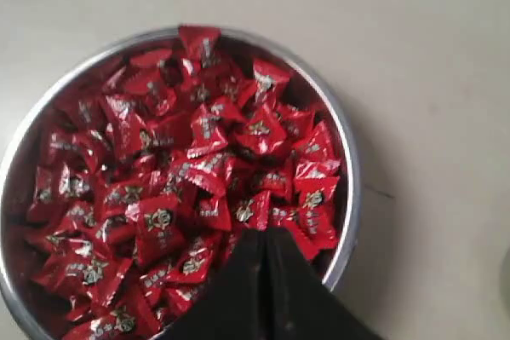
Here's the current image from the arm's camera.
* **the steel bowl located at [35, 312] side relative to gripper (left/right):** left
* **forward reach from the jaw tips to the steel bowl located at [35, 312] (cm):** 9.3
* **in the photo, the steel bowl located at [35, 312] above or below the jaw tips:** below
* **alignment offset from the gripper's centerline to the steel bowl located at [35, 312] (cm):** 13.0 left, 10.1 down
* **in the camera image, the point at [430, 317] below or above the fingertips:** below
